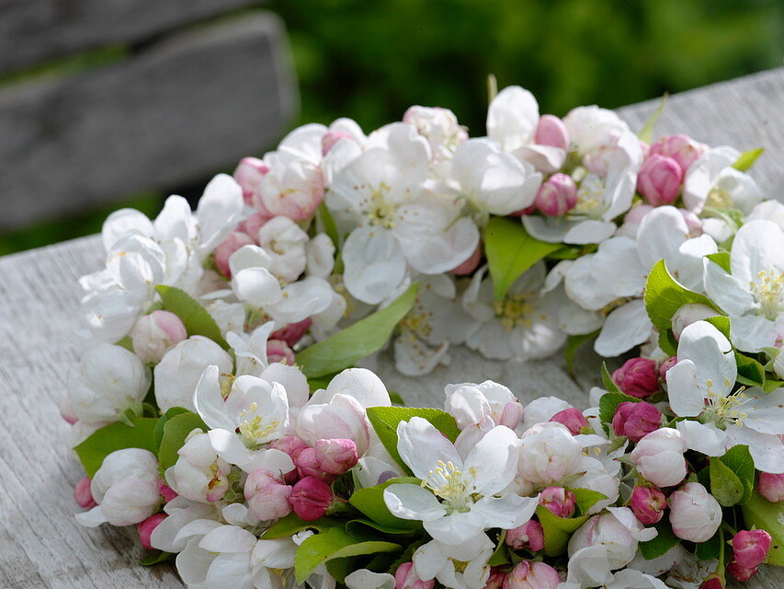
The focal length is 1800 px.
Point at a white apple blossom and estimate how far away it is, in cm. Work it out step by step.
Location: (458, 483)
Edges: (397, 449), (535, 505)
Size in pixels = sqrt((535 - 397)^2 + (505 - 449)^2) = 149 px
True size ≈ 3.9 cm
Depth = focal length * true size / size in pixels = 1800 * 3.9 / 149 = 47.1 cm
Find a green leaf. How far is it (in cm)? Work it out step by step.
Location: (356, 339)
Edges: (303, 372), (416, 297)
Size in pixels = sqrt((416 - 303)^2 + (372 - 297)^2) = 136 px
True size ≈ 4.1 cm
Depth = focal length * true size / size in pixels = 1800 * 4.1 / 136 = 54.3 cm
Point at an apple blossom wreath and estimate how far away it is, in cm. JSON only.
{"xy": [482, 469], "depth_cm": 47.3}
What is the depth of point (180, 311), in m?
0.520
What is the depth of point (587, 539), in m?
0.476
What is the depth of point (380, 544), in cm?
47.7
